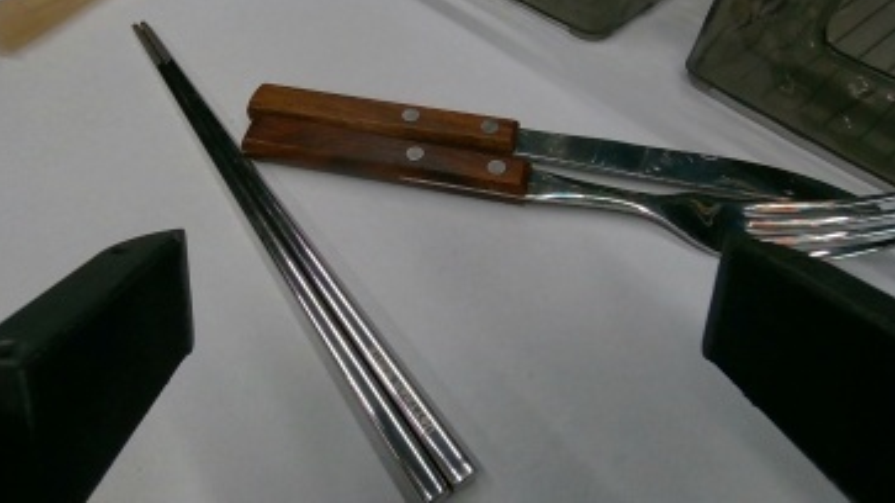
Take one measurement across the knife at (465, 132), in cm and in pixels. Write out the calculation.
Actual span: about 19.5 cm
Endpoints: (251, 98), (850, 194)
Span in the image = sqrt((850 - 251)^2 + (194 - 98)^2) = 607 px
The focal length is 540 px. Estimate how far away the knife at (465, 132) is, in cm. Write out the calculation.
Distance from the camera = focal length * actual span / span in the image = 540 * 19.5 / 607 = 17.3 cm
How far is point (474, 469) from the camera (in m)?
0.123
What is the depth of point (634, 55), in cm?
21.2
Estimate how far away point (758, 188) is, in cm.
16.3
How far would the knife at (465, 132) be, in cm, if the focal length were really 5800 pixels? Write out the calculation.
Distance from the camera = focal length * actual span / span in the image = 5800 * 19.5 / 607 = 186.3 cm
